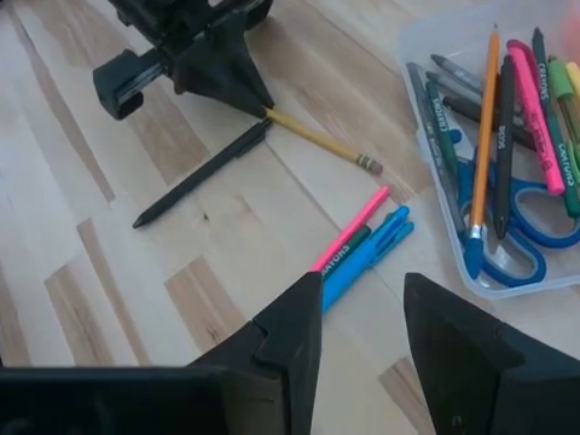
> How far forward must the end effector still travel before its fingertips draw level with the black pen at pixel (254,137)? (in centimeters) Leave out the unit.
24.2
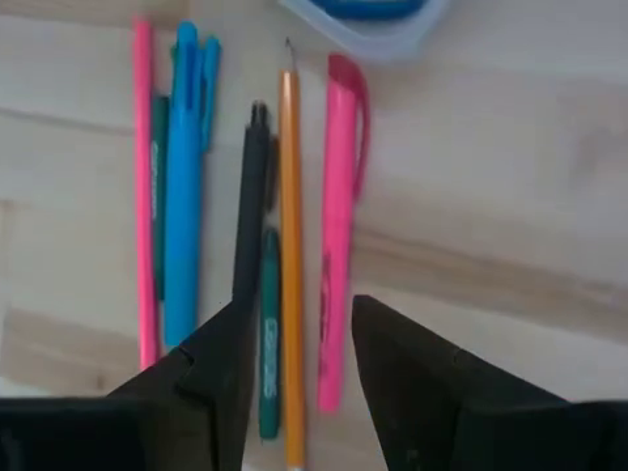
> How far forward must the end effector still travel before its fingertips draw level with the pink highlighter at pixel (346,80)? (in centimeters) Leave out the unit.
7.3
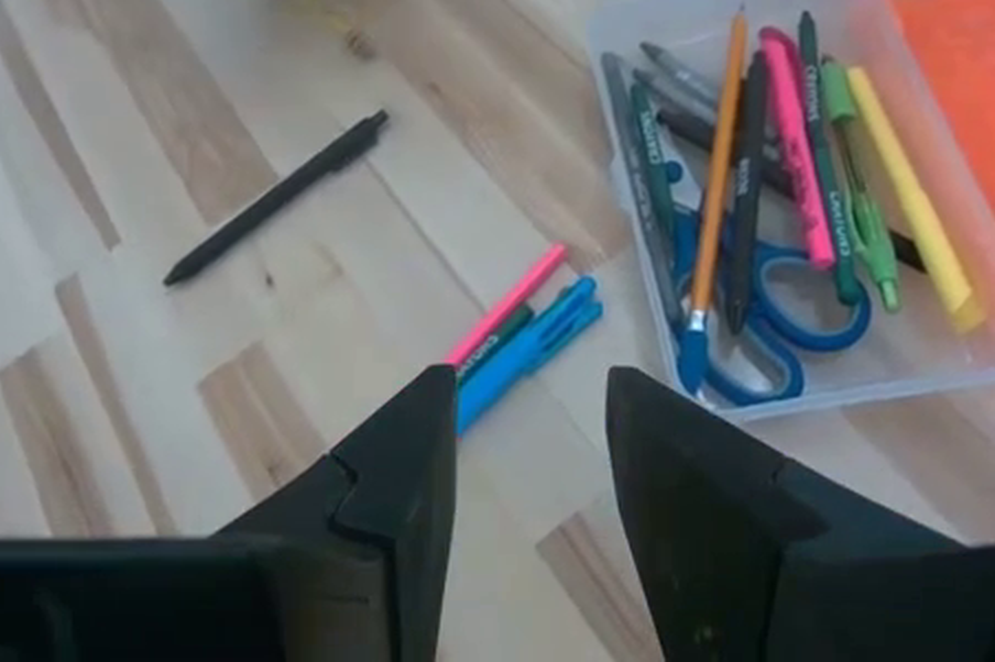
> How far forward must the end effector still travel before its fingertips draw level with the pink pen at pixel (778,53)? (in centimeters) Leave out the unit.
26.2
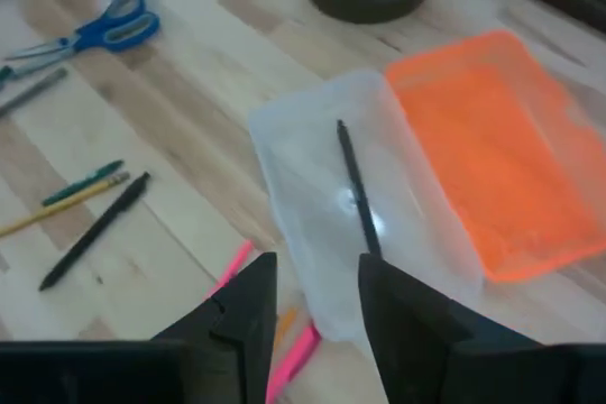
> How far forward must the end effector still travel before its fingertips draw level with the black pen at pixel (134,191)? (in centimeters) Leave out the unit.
24.0
